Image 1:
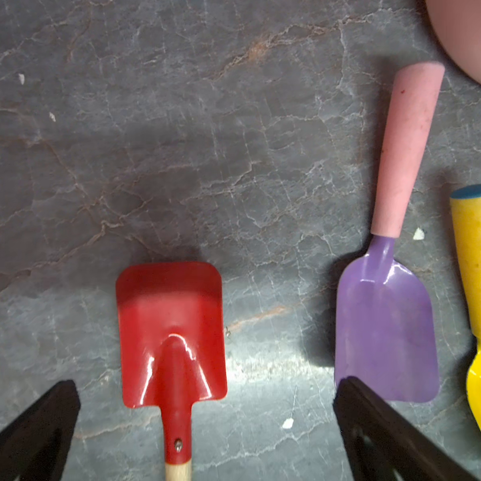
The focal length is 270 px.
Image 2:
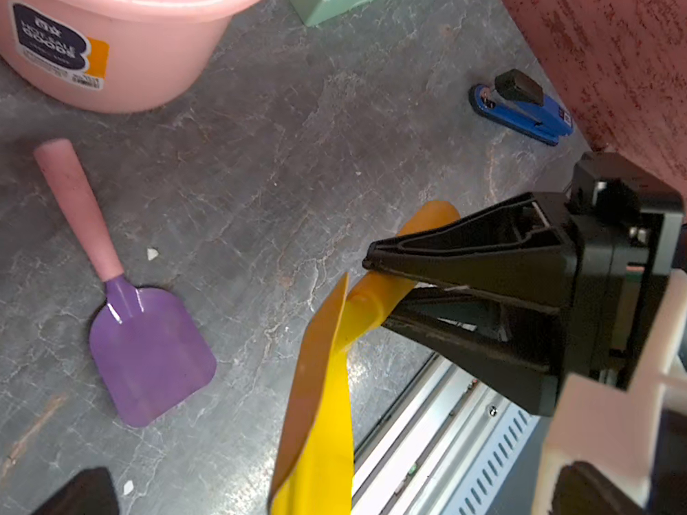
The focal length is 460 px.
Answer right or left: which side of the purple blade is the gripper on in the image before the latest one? left
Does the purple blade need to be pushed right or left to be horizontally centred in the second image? right
